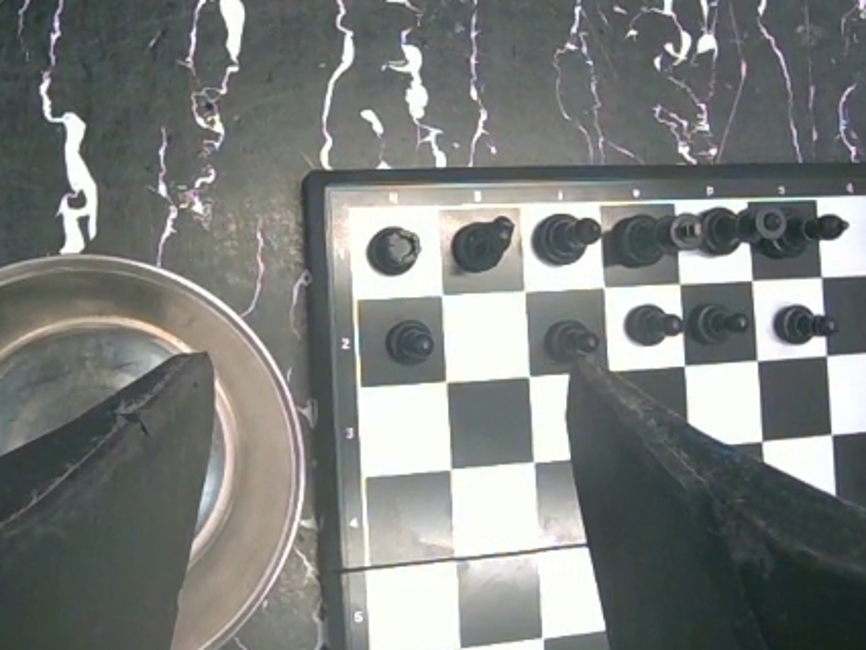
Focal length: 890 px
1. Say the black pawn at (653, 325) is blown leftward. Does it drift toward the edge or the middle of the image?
The middle.
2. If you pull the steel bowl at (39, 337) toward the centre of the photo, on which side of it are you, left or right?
Right.
